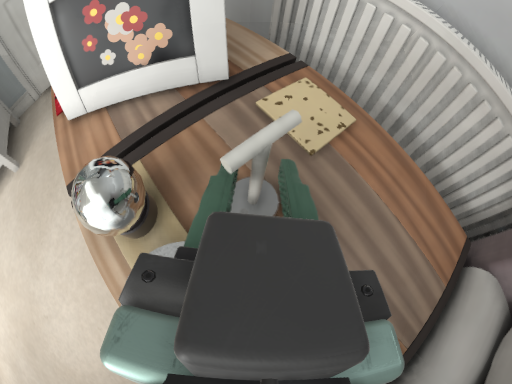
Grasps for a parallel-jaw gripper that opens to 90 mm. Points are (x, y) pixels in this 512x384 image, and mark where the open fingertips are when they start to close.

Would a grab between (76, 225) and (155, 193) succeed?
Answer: Yes

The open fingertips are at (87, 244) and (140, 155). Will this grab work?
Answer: Yes

